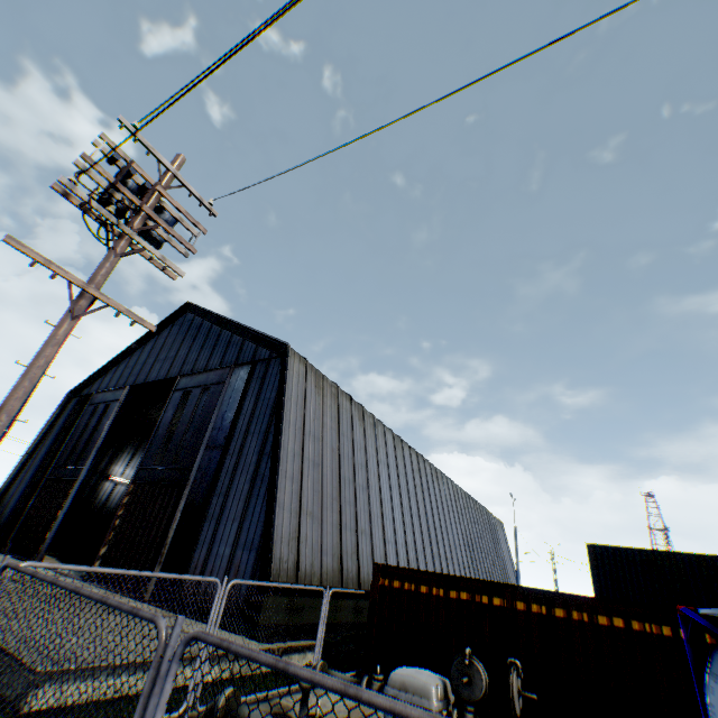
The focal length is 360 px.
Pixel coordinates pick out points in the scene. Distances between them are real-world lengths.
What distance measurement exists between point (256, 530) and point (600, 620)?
10.5 m

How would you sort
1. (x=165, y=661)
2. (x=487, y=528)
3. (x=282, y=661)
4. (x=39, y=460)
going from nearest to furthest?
(x=282, y=661) < (x=165, y=661) < (x=39, y=460) < (x=487, y=528)

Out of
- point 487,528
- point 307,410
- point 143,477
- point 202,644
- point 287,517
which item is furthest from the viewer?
point 487,528

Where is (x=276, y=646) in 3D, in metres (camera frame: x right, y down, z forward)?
(-2.36, 8.25, 10.29)

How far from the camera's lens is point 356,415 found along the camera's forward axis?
21109mm

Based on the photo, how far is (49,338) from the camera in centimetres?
543

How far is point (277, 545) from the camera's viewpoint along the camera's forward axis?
1227 cm

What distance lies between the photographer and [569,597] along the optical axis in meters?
8.97

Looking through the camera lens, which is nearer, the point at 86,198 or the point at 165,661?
the point at 165,661

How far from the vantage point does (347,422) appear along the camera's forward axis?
1983cm

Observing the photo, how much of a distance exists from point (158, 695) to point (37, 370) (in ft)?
15.5

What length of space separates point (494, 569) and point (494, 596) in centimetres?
3374

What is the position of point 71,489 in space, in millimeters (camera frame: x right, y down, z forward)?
(-16920, 7685, 21109)

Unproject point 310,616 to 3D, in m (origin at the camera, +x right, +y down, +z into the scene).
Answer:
(-1.73, 9.14, 12.74)

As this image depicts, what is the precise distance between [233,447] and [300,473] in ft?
11.5

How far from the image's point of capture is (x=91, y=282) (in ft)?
19.7

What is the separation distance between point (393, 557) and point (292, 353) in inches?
477

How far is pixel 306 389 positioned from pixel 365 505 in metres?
6.82

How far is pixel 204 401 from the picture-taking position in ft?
61.2

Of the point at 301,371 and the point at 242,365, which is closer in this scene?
the point at 301,371

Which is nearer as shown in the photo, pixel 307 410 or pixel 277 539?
pixel 277 539

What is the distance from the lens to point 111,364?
1094 inches

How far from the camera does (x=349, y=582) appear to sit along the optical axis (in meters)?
15.1
